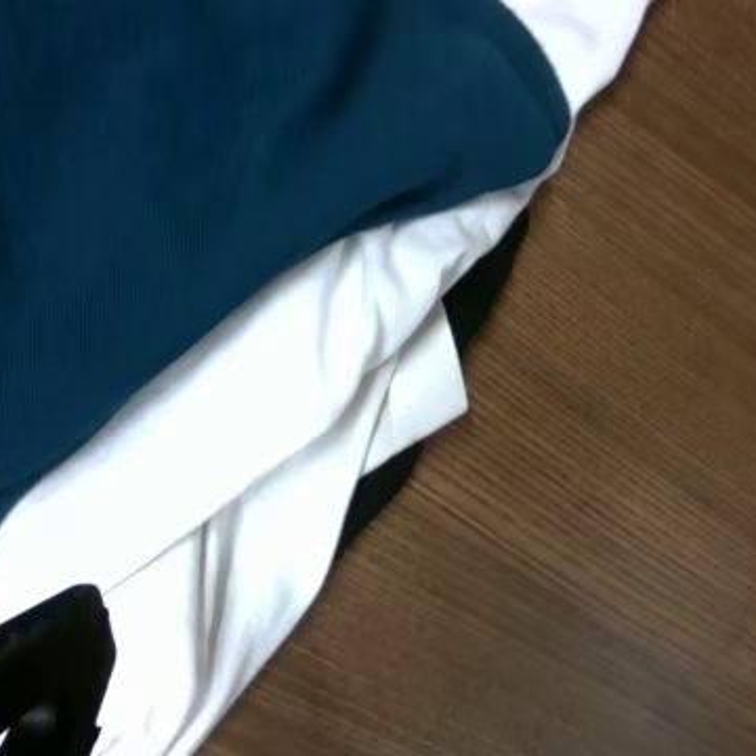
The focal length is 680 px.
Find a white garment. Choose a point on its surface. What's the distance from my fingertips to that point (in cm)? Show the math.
Where the fingertips would meet: at (439, 621), depth ≈ 9.5 cm
White garment: at (185, 515), depth ≈ 16.7 cm
Ahead = object depth - fingertip depth = 16.7 - 9.5 = 7.2 cm
Right of the fingertips ≈ -6.3 cm
Down from the fingertips ≈ -0.1 cm
Distance = √(ahead² + right² + down²) = √(7.2² + (-6.3)² + (-0.1)²) = 9.6 cm
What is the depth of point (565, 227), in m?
0.21
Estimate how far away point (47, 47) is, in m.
0.16
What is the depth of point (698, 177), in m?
0.22
